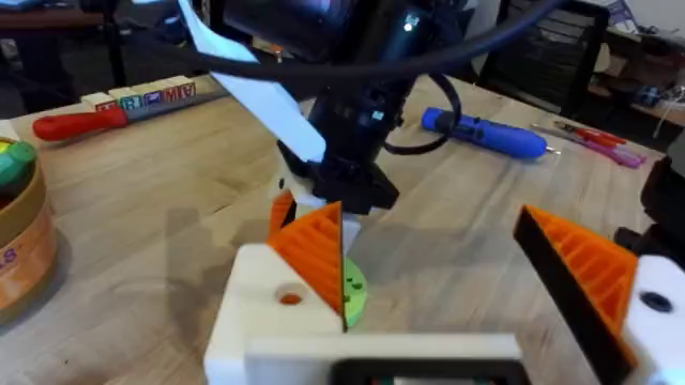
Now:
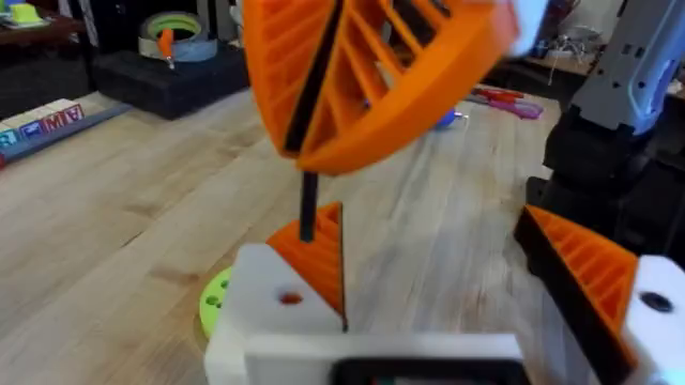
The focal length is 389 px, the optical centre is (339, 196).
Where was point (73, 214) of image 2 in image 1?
[174, 177]
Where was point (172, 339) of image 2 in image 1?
hidden
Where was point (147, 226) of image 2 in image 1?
[234, 199]
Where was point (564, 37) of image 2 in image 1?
[681, 89]
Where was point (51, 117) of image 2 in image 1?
[170, 90]
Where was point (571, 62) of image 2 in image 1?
[683, 116]
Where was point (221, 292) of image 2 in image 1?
hidden
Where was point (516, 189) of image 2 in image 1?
[602, 237]
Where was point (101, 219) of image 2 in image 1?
[196, 186]
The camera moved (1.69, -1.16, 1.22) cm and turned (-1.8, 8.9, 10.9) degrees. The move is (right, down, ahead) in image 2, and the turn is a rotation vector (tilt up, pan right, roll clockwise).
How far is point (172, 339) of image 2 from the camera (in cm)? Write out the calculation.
Same point in image 1: hidden, so can't triangulate
Estimated depth ≈ 30.6 cm
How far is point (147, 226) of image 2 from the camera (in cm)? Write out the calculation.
Same point in image 1: (234, 199)
Lens distortion: small
With the camera's turn undone = (234, 199) rotated by (1.8, -8.9, -10.9) degrees = (168, 214)
Disparity in x = 168 - 147 = 21 px
Pixels from centre = 168 - 339 = -171 px
Depth = (focal length · move right - pixels from centre · move ahead) / disparity = (389 · 1.69 - (-171) · 1.22) / 21 = (657.41 - (-208.62)) / 21 = 866.03 / 21 = 41.2 cm
